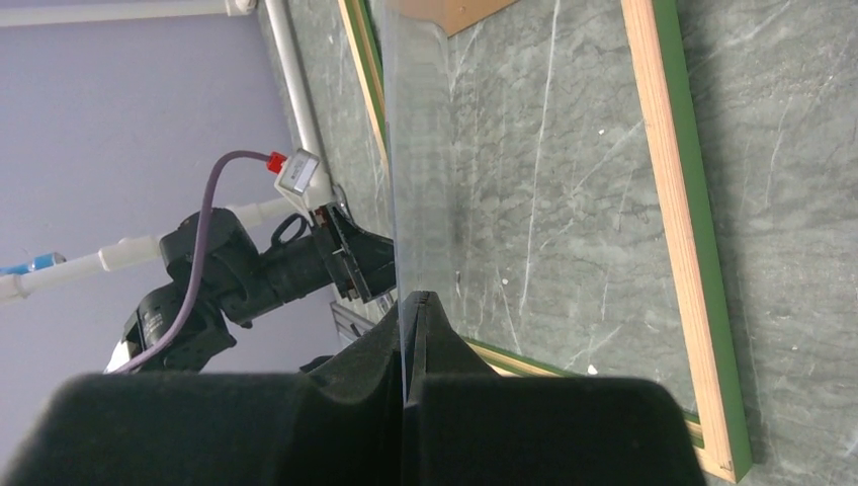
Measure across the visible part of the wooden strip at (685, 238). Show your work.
Real size: about 2.3 cm
Endpoints: (667, 242), (713, 234)
Size in the image = sqrt((713 - 667)^2 + (242 - 234)^2) = 47 px
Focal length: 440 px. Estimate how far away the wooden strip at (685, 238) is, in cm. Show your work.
Distance = focal length * real size / size in the image = 440 * 2.3 / 47 = 21.5 cm
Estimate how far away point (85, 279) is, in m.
0.739
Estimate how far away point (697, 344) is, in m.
0.238
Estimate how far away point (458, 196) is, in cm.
42.8
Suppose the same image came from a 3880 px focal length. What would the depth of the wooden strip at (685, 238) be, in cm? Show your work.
Distance = focal length * real size / size in the image = 3880 * 2.3 / 47 = 189.9 cm
